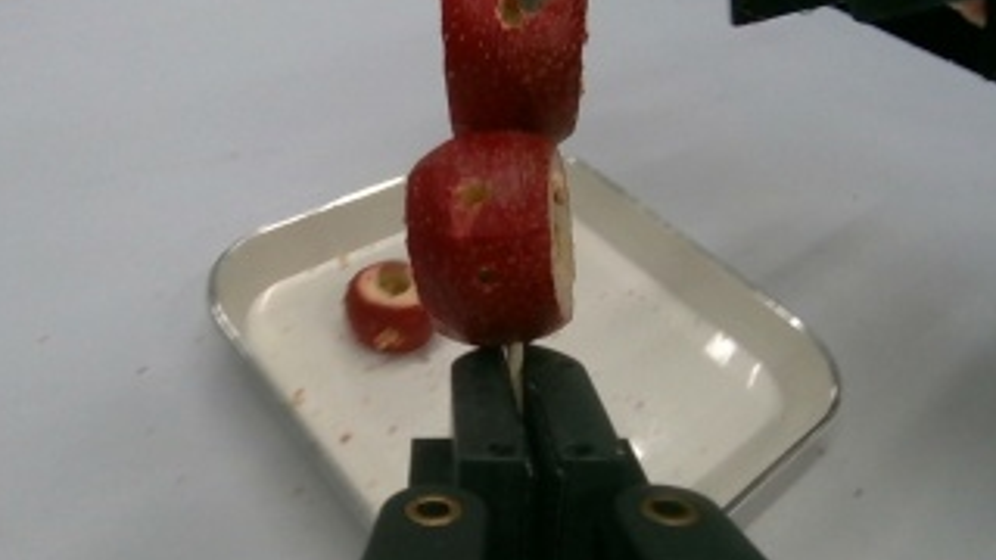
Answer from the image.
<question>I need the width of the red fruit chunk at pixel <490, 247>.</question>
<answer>0.8 inches</answer>
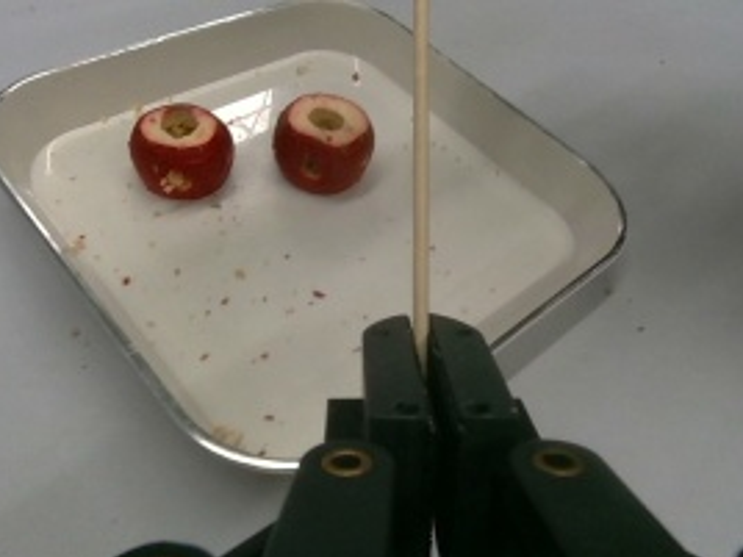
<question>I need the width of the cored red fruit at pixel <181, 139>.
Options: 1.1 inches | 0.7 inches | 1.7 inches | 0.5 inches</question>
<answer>1.1 inches</answer>
